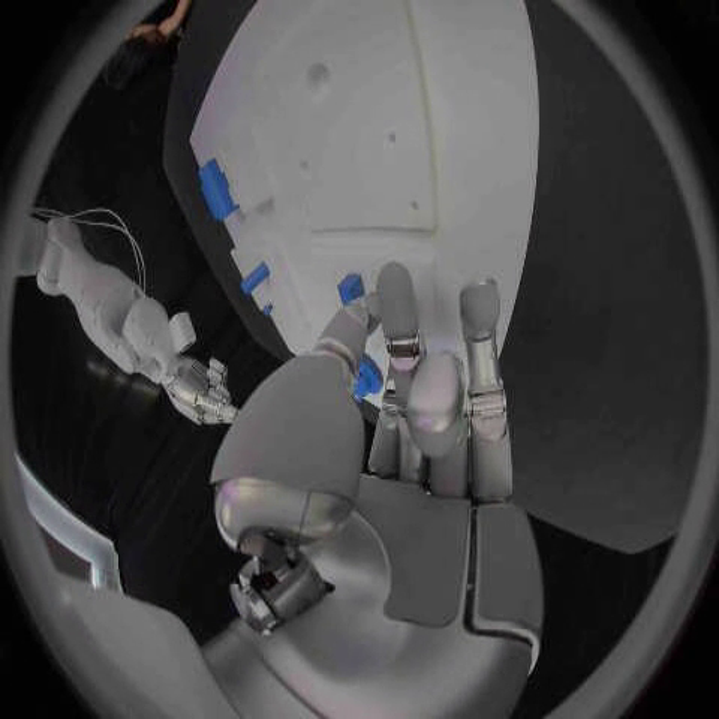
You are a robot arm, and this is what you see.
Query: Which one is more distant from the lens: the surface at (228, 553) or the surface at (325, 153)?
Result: The surface at (228, 553).
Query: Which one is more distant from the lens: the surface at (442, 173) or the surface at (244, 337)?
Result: The surface at (244, 337).
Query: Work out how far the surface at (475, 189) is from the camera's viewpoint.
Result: 7.8 cm.
